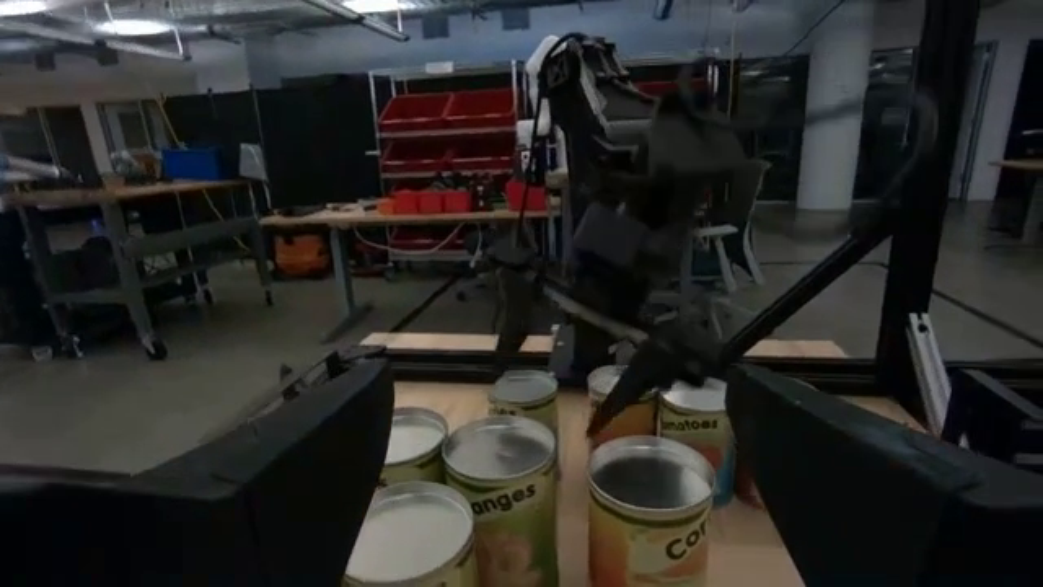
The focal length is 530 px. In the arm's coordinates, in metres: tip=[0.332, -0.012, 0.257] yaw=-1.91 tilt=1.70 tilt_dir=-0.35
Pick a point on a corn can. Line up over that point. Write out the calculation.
Corn can: at (418, 524)
Where the gripper would land: below the picture
Gap right in the picture ~ -0.063 m
Gap up in the picture ~ 0.121 m
Picture right, in the arm's axes = (cos(yaw), sin(yaw)) = (cos(-1.91), sin(-1.91)) = (-0.333, -0.943)
Picture up, in the arm's axes = (-sin(yaw), cos(yaw)) = (0.943, -0.333)
Move = gap right * picture right + gap up * picture up = -0.063 * (-0.333, -0.943) + 0.121 * (0.943, -0.333) = (0.135, 0.019) m
Goal = tip + move = (0.332, -0.012) + (0.135, 0.019) = (0.467, 0.007) m
Length of the move = sqrt(0.135**2 + 0.019**2) = 0.136 m
Lined up to begin with (within 0.02 m)? 0.136 >= 0.02, so no
